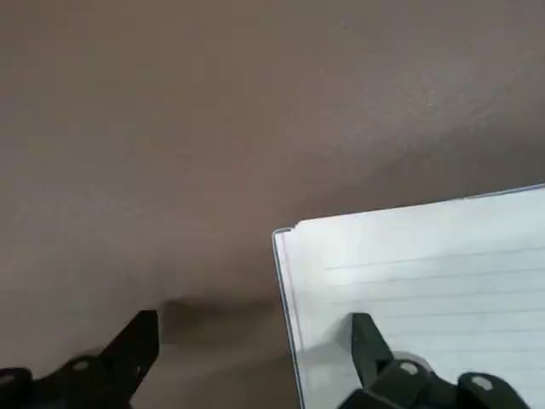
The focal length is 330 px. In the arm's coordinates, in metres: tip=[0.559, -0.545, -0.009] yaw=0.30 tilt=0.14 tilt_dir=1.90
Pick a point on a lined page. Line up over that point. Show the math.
Lined page: pixel (426, 273)
Where the gripper would land: (256, 316)
Error right in the picture ≈ 0.073 m
Error up in the picture ≈ 0.023 m
Picture right, in the arm's axes = (cos(yaw), sin(yaw)) = (cos(0.30), sin(0.30)) = (0.955, 0.296)
Picture up, in the arm's axes = (-sin(yaw), cos(yaw)) = (-0.296, 0.955)
Move = error right · picture right + error up · picture up = 0.073 · (0.955, 0.296) + 0.023 · (-0.296, 0.955) = (0.063, 0.044) m
Goal = tip + move = (0.559, -0.545) + (0.063, 0.044) = (0.622, -0.501) m
Distance to move = √(0.063² + 0.044²) = 0.077 m
Lined up already (within 0.02 m)? 0.077 ≥ 0.02, so no
